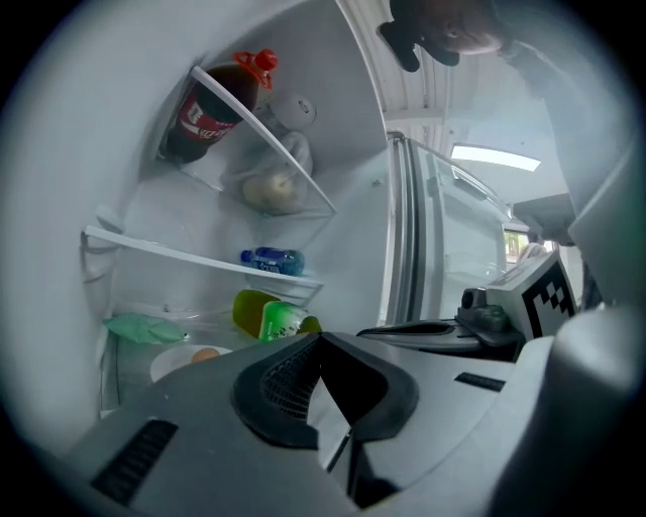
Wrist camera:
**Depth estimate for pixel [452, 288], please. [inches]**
About 11.1 in from the camera.

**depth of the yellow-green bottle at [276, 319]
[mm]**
299 mm from the camera.

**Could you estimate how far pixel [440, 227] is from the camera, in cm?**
Pixel [440, 227] sits about 29.8 cm away.

